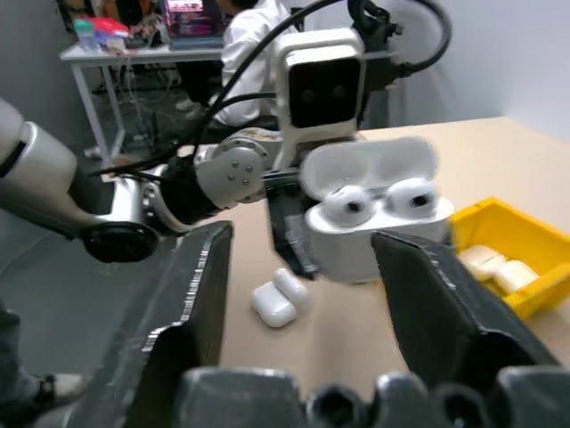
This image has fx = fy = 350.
Question: From the spot at pixel (137, 169), how far is the spot at pixel (557, 238)? (Unit: centimetres) Return JSON.
Answer: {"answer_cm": 43.0}

Question: How far into the scene is the spot at pixel (517, 305), counting from the camera? (Unit: centimetres) Return JSON.
Answer: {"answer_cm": 29.4}

Question: How far does the spot at pixel (256, 198) lie from the point of view of this shot? (Unit: centimetres) Return JSON.
Answer: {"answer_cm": 31.8}

Question: I'd like the distance from the camera to the spot at pixel (25, 160). (Unit: centimetres) Return JSON.
Answer: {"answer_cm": 24.3}

Question: What's the z-distance of the spot at pixel (137, 169) from the camera? (Unit: centimetres) Return JSON.
Answer: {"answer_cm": 32.4}

Question: Is it the case that the spot at pixel (378, 257) is closer to the camera than the spot at pixel (557, 238)? Return JSON.
Answer: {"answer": true}

Question: Is the spot at pixel (386, 240) more distant from the camera than 15 centimeters? Return JSON.
Answer: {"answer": false}

